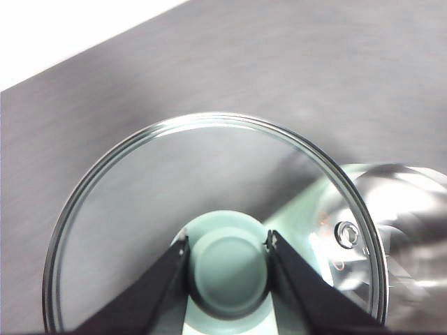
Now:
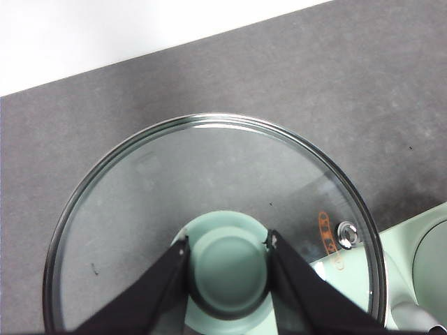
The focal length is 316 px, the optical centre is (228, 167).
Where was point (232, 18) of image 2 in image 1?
[92, 34]
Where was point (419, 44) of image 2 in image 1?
[288, 27]
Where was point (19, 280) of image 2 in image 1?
out of view
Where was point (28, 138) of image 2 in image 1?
out of view
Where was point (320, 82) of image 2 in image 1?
[196, 83]
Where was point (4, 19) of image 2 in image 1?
out of view
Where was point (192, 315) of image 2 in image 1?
moved
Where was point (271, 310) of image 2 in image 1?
moved
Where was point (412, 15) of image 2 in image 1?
out of view
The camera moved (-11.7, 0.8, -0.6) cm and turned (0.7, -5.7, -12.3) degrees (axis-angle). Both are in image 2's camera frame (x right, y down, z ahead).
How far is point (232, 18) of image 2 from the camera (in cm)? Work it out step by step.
Same point in image 1: (92, 34)
Lens distortion: small
With the camera's turn undone = (92, 34) rotated by (-0.7, 5.7, 12.3) degrees = (158, 21)
Shift in x = 158 - 232 = -74 px
Pixels from centre = 158 - 228 = -70 px
Depth = (focal length * move right - pixels from centre * move ahead) / shift = (316 * (-11.7) - (-70) * (-0.6)) / (-74) = (-3697.2 - 42) / (-74) = -3739.2 / (-74) = 50.5 cm
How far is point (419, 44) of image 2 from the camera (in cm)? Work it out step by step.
Same point in image 1: (288, 27)
Lens distortion: small
With the camera's turn undone = (288, 27) rotated by (-0.7, 5.7, 12.3) degrees = (350, 47)
Shift in x = 350 - 419 = -69 px
Pixels from centre = 350 - 228 = 122 px
Depth = (focal length * move right - pixels from centre * move ahead) / shift = (316 * (-11.7) - 122 * (-0.6)) / (-69) = (-3697.2 - (-73.2)) / (-69) = -3624 / (-69) = 52.5 cm
